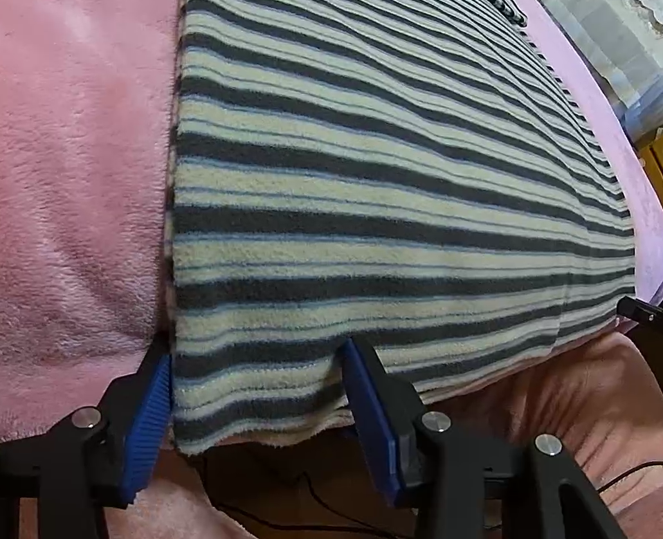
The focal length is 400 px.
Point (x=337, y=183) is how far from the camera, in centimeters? 12.2 centimeters
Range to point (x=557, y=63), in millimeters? 445 millimeters
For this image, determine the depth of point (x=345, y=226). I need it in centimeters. 12.0 centimeters
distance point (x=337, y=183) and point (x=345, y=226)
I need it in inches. 0.5 inches
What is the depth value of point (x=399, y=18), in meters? 0.194 meters
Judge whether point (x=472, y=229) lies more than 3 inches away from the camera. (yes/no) yes
